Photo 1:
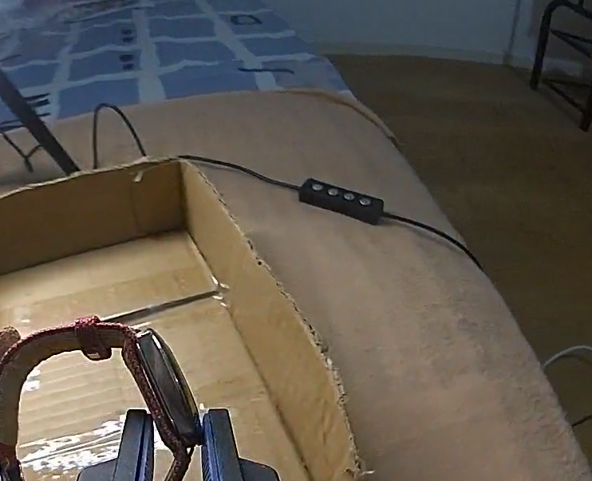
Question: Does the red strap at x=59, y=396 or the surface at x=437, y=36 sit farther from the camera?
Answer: the surface at x=437, y=36

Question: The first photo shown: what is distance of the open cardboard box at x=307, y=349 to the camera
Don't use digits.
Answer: two hundred twenty-one millimetres

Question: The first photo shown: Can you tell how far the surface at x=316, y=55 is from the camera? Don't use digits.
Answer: seven hundred thirty-seven millimetres

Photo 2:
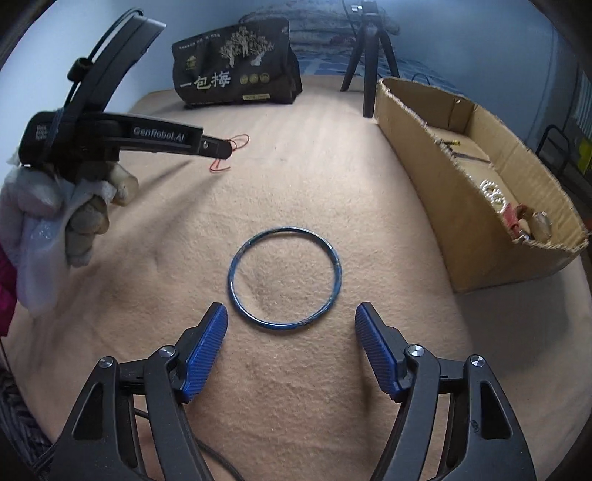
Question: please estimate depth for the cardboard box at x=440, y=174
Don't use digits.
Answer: one hundred nineteen millimetres

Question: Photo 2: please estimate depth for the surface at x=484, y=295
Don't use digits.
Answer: one hundred sixteen millimetres

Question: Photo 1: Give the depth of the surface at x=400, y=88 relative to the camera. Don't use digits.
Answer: one thousand four hundred ninety-one millimetres

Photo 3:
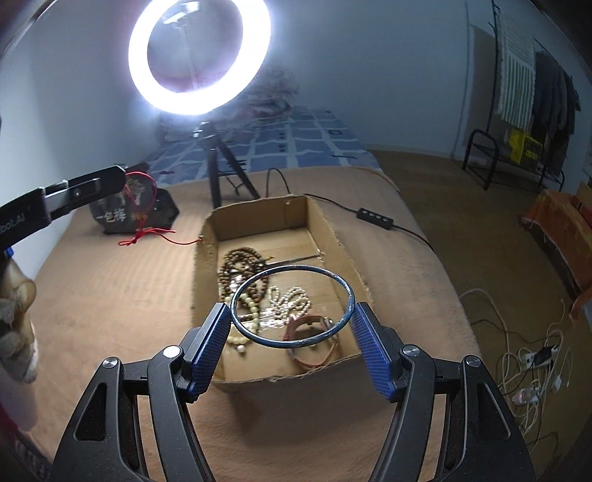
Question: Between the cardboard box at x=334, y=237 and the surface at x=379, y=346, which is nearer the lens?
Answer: the surface at x=379, y=346

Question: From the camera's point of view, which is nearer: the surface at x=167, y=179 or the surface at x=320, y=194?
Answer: the surface at x=320, y=194

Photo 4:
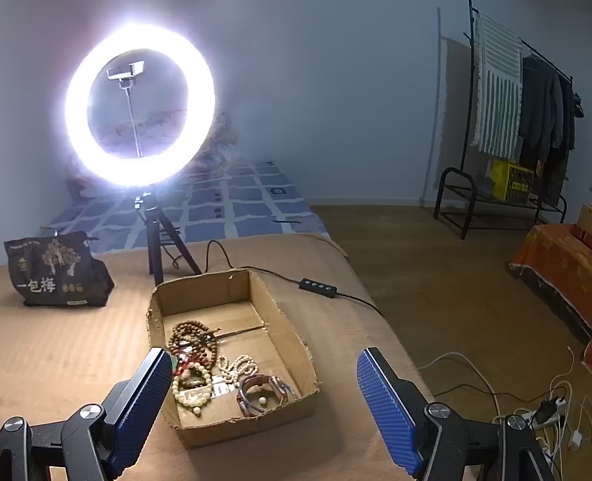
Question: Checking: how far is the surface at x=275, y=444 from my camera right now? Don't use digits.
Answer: two hundred sixty-seven millimetres

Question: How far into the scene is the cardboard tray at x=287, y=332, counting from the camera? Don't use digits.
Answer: three hundred sixty-nine millimetres

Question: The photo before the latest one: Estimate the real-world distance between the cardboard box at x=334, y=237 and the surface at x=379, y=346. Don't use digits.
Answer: two hundred thirteen millimetres

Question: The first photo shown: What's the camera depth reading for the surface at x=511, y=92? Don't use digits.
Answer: one thousand five hundred ninety-five millimetres

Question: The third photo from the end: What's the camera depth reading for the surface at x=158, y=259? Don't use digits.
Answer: one hundred fifty-two millimetres

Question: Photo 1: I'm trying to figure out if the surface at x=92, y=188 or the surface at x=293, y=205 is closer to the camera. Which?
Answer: the surface at x=92, y=188

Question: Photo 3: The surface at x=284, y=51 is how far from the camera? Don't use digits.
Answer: one thousand sixty-nine millimetres

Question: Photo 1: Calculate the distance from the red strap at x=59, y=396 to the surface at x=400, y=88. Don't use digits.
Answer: one thousand four hundred fifty-four millimetres

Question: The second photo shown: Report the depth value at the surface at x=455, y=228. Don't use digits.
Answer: one hundred fifteen millimetres

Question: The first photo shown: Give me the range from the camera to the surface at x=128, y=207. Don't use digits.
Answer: three hundred thirty-seven millimetres

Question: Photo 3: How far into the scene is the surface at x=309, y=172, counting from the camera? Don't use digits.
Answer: five hundred fifty-three millimetres

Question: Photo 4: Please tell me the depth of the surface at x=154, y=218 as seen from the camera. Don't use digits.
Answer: four hundred fifty-six millimetres

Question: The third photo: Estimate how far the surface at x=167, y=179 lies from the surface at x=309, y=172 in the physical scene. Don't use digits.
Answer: four hundred forty-nine millimetres

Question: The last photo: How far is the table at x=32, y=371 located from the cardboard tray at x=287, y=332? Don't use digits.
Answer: four hundred seventeen millimetres

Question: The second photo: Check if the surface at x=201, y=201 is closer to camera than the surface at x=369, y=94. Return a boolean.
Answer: true

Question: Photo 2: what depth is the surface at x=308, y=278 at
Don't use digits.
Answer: one hundred thirty-seven millimetres

